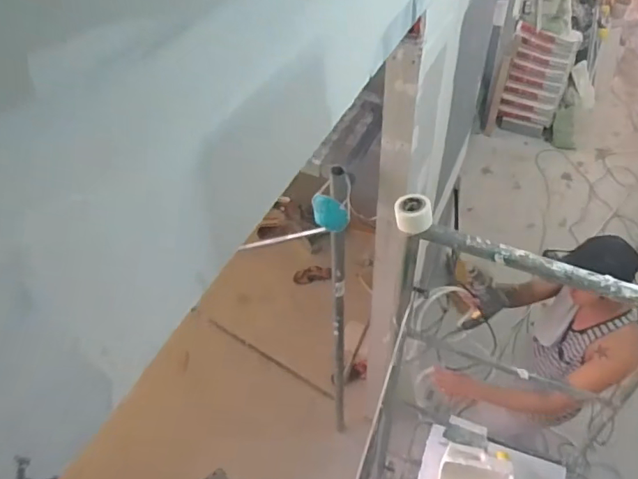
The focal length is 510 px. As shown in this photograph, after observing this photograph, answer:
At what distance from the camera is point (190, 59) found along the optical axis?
17.13 inches

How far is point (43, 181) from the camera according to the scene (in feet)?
1.17

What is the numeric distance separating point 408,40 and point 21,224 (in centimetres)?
94.4

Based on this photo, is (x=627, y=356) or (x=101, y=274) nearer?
(x=101, y=274)

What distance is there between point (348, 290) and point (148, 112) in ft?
8.42

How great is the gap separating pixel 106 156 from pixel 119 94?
45 millimetres

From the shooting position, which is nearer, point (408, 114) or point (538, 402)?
point (408, 114)

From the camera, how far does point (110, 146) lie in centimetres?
39.6

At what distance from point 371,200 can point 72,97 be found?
1.36 metres

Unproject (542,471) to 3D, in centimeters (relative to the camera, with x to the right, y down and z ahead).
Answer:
(65.2, 67.3, 141.8)

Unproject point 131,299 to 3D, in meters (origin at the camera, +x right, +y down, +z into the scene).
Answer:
(-0.152, 0.049, 0.468)

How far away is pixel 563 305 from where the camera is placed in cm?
152.8

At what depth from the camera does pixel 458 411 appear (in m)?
2.41

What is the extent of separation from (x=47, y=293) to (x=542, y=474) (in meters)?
1.46

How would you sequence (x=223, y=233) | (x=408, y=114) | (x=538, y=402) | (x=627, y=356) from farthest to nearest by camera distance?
(x=538, y=402)
(x=627, y=356)
(x=408, y=114)
(x=223, y=233)

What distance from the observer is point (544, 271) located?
39.35 inches

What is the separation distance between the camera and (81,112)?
365 millimetres

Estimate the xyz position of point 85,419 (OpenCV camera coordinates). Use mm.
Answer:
(-183, 144, 464)

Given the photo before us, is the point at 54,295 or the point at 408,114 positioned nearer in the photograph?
the point at 54,295

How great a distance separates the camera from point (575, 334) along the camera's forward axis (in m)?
1.51

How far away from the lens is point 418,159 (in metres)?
1.50

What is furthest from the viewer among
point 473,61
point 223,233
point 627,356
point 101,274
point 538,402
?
point 473,61

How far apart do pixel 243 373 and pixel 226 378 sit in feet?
0.28
